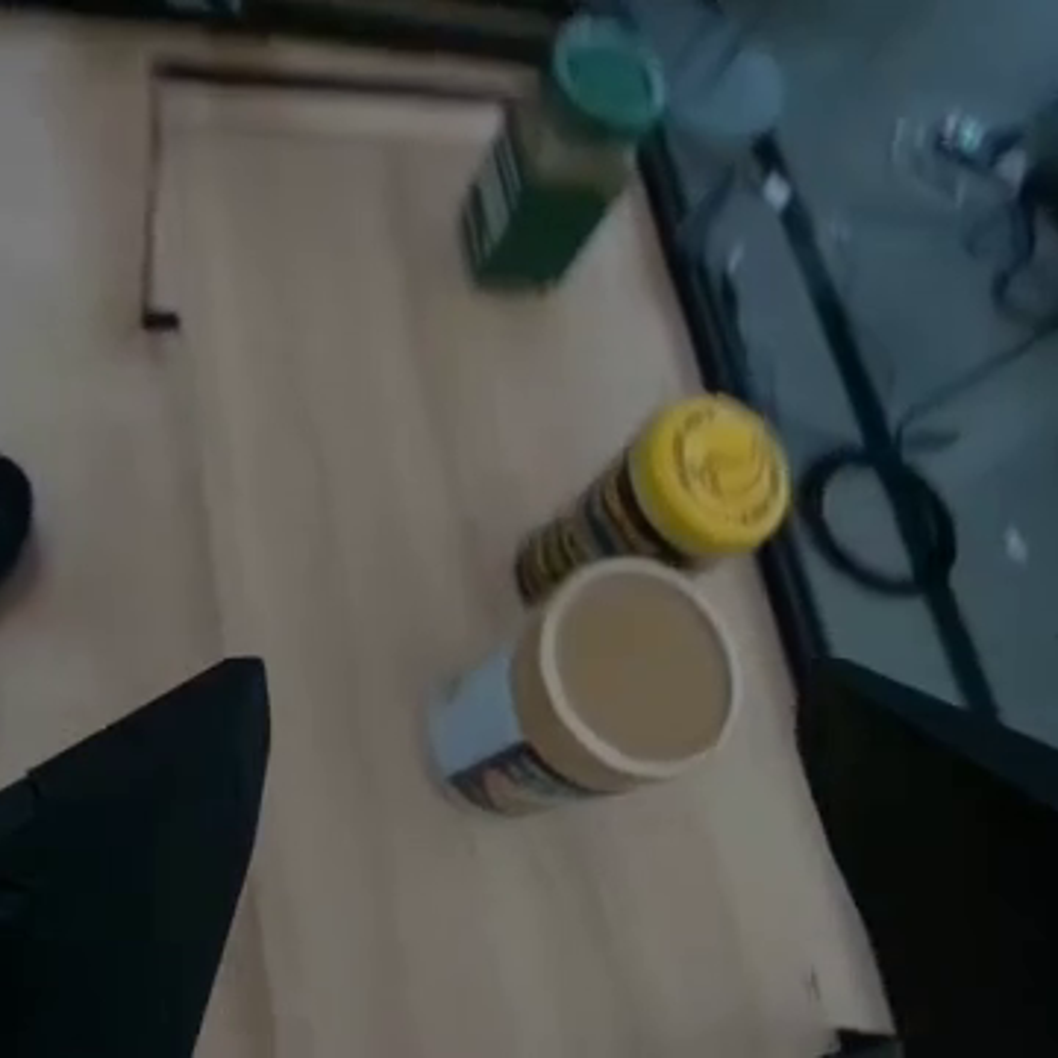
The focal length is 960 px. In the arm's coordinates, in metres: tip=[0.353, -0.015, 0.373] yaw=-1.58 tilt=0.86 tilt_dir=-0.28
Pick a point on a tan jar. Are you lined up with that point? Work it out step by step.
Tan jar: pixel (598, 692)
Going straight down, the gripper lands at: (223, 926)
Offset right in the image: about 0.069 m
Offset up in the image: about 0.042 m
Image right, in the arm's axes = (cos(yaw), sin(yaw)) = (cos(-1.58), sin(-1.58)) = (-0.009, -1.000)
Image up, in the arm's axes = (-sin(yaw), cos(yaw)) = (1.000, -0.009)
Move = offset right * image right + offset up * image up = 0.069 * (-0.009, -1.000) + 0.042 * (1.000, -0.009) = (0.041, -0.069) m
Target = tip + move = (0.353, -0.015) + (0.041, -0.069) = (0.394, -0.084) m
Length of the move = sqrt(0.041^2 + (-0.069)^2) = 0.080 m
Lined up (within 0.02 m)? 0.080 >= 0.02, so no
